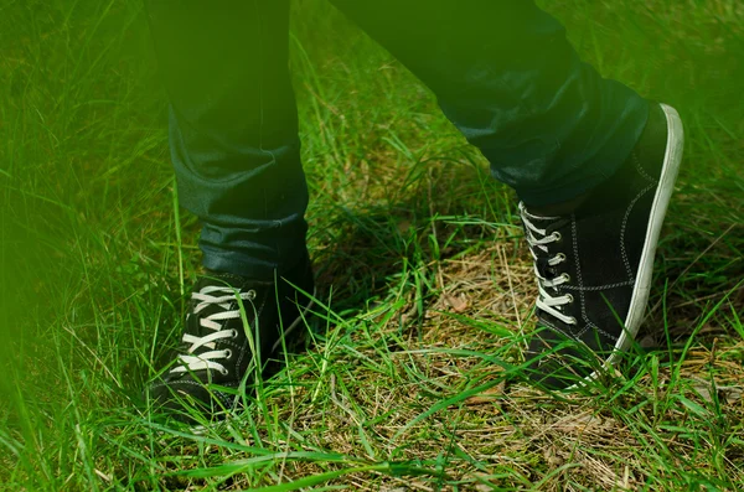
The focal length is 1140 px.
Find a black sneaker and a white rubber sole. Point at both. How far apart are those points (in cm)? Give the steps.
Black sneaker: pixel (602, 260), depth: about 92.8 cm
White rubber sole: pixel (651, 236), depth: about 92.4 cm
Gap across the image: about 4.4 cm
Depth gap = 92.8 - 92.4 = 0.4 cm
Straight-line distance = sqrt(gap across the image^2 + depth gap^2) = sqrt(4.4^2 + 0.4^2) = 4.4 cm
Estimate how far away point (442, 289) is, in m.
1.071
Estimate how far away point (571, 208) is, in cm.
91.1
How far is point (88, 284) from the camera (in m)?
0.995
